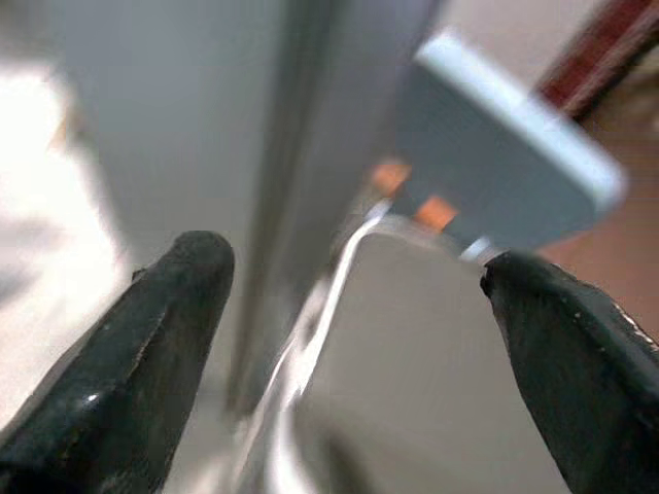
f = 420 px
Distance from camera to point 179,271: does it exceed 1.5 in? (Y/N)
Y

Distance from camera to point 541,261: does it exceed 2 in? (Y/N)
Y

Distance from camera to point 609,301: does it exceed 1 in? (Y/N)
Y

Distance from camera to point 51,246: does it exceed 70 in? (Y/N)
N

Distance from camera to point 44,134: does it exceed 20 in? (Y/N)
Y

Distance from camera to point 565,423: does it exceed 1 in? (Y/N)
Y

